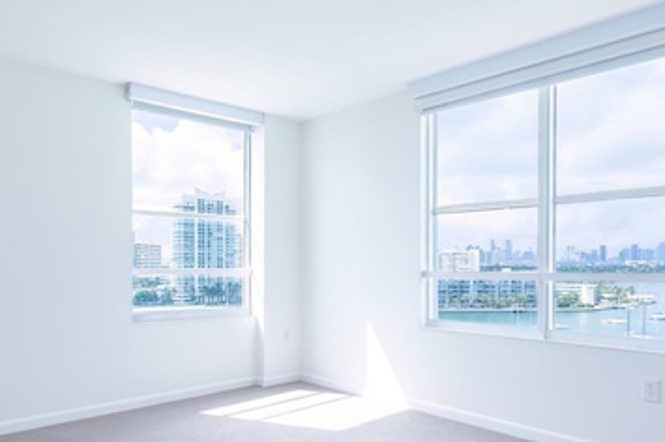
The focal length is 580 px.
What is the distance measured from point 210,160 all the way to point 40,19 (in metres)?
1.93

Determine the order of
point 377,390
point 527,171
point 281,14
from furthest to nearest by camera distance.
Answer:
point 377,390 → point 527,171 → point 281,14

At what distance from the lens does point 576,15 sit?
10.7ft

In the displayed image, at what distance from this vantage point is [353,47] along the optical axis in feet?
12.0

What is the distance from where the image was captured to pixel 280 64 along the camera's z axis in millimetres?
3923

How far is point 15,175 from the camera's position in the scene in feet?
12.3

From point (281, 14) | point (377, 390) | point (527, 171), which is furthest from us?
point (377, 390)

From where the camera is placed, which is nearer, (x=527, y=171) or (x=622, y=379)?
(x=622, y=379)

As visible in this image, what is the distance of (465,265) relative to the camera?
4148mm

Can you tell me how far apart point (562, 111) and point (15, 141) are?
11.4ft

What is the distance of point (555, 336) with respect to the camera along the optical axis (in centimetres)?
357

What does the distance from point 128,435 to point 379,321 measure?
6.74ft

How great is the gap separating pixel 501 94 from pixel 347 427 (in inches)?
95.3

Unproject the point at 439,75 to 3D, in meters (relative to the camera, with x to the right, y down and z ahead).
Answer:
(0.73, -0.98, 4.15)

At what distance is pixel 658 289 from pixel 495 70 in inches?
64.8

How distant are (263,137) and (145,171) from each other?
3.66ft

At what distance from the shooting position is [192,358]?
15.1ft

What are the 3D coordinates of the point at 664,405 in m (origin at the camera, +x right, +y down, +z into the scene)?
(1.75, 0.98, 3.04)

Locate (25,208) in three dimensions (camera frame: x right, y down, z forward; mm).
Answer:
(-2030, -72, 3757)

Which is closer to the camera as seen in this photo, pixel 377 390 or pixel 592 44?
pixel 592 44

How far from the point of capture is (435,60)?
3933 millimetres

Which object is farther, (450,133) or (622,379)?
(450,133)

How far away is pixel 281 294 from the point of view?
517 centimetres
